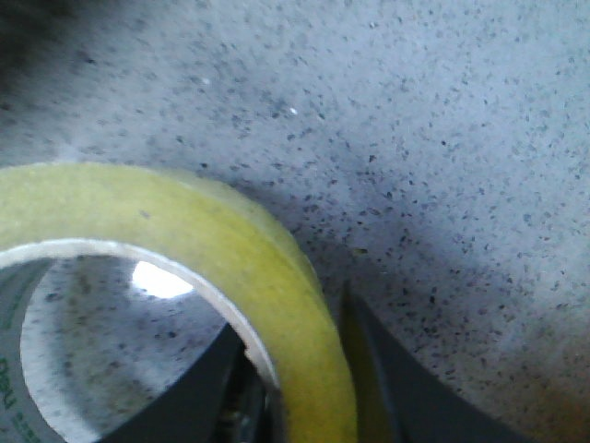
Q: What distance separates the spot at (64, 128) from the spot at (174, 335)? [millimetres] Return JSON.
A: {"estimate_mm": 89}
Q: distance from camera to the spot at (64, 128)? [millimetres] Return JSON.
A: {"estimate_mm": 173}
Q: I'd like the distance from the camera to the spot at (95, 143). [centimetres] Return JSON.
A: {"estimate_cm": 17.4}
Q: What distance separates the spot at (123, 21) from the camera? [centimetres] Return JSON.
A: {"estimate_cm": 17.6}
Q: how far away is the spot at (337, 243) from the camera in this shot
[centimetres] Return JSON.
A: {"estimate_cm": 17.9}
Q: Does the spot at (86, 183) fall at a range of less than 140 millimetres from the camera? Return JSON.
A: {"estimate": true}
